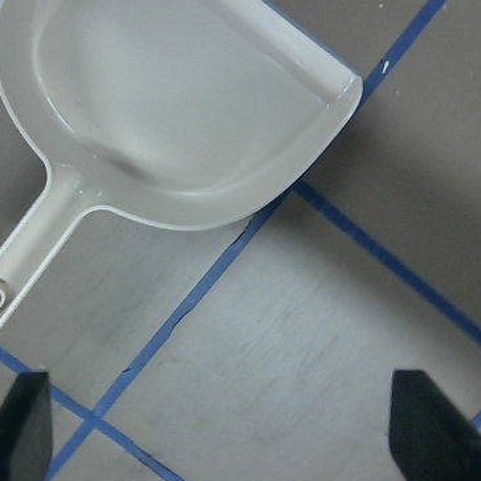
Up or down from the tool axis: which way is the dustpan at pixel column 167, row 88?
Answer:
up
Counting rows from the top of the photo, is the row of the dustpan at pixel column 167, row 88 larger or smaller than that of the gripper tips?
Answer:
smaller
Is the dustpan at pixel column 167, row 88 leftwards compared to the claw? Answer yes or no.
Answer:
yes
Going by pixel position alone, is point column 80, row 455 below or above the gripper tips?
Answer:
below
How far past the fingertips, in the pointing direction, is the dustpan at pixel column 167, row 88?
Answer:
29 centimeters
